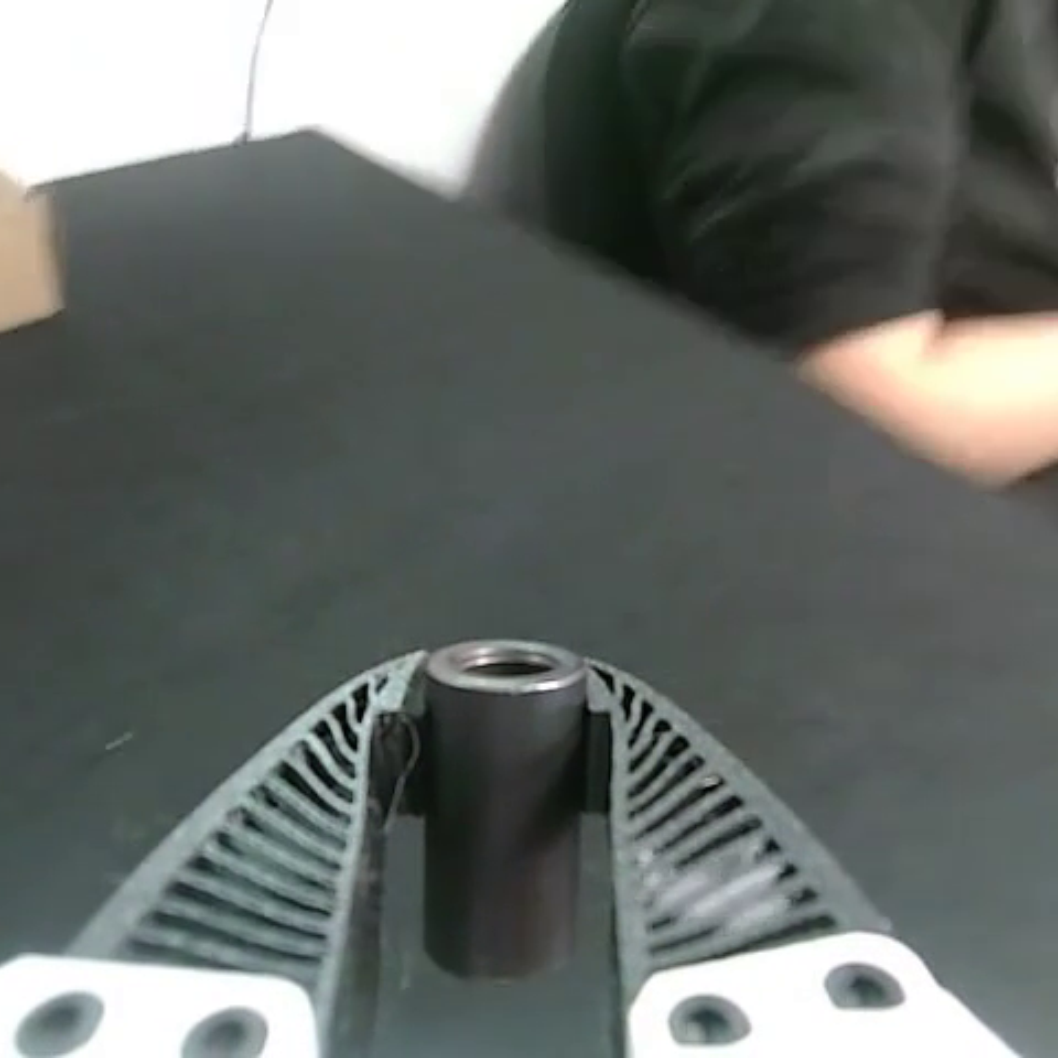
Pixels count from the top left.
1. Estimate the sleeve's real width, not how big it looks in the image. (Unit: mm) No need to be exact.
Around 20 millimeters across.
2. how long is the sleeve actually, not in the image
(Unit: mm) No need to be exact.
It's 42 millimeters long.
